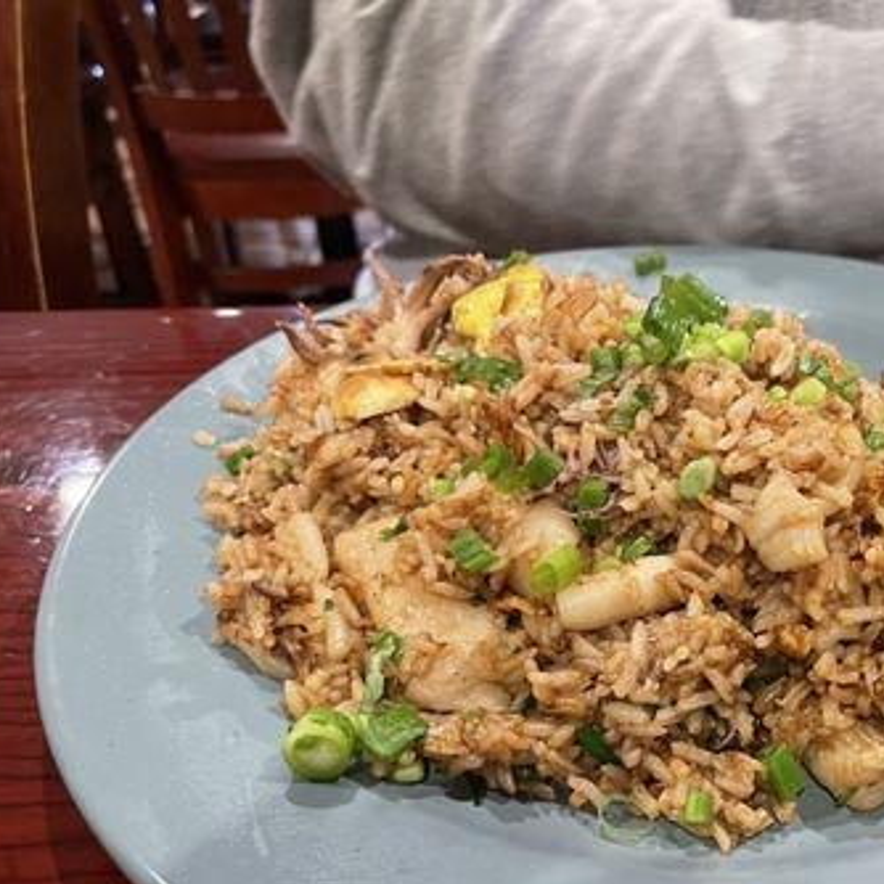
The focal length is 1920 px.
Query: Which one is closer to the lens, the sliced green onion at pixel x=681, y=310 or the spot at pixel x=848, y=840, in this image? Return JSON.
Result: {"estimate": "spot at pixel x=848, y=840"}
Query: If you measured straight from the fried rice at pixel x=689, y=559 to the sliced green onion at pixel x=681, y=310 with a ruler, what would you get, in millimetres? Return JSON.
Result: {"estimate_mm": 82}
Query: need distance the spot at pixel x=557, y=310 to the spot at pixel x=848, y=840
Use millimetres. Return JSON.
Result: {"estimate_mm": 165}
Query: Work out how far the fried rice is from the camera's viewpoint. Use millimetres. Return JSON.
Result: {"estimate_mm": 452}
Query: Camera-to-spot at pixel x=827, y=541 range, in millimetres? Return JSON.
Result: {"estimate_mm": 450}
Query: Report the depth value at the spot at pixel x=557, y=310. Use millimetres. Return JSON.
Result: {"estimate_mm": 510}
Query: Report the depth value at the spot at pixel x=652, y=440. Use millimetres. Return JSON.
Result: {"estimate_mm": 474}
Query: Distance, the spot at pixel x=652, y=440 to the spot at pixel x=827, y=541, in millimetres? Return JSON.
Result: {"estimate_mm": 53}
